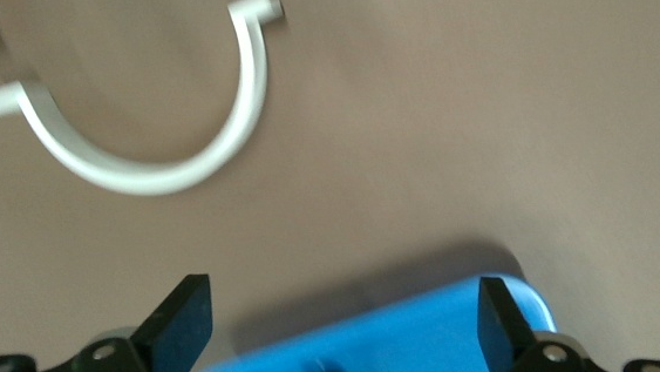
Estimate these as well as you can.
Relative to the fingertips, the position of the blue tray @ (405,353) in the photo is lower.
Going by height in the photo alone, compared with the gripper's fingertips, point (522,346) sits lower.
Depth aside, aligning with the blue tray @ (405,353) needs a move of 1.3 inches to the right and 4.6 inches down.
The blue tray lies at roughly 13.0 inches from the camera.
